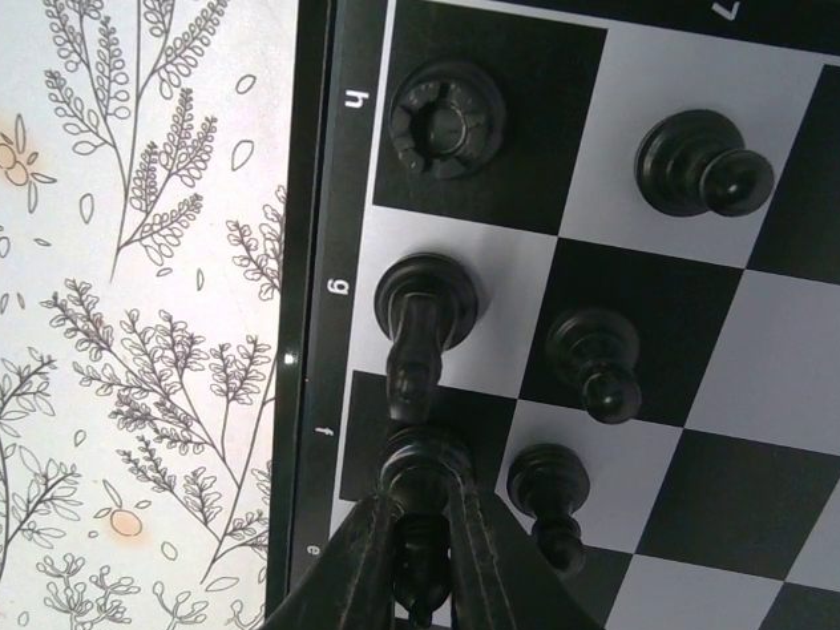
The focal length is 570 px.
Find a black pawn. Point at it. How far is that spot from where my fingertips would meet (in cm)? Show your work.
Where the fingertips would meet: at (432, 526), depth ≈ 9.5 cm
Black pawn: at (549, 481), depth ≈ 10.7 cm
Forward = object depth − fingertip depth = 10.7 − 9.5 = 1.2 cm
Right of the fingertips ≈ 2.2 cm
Down from the fingertips ≈ -0.4 cm
Straight-line distance = √(forward² + right² + down²) = √(1.2² + 2.2² + (-0.4)²) = 2.5 cm
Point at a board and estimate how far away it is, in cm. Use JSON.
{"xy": [780, 515], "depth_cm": 11.1}
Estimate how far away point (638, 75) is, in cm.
8.5
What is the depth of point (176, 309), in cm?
12.7
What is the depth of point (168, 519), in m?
0.15
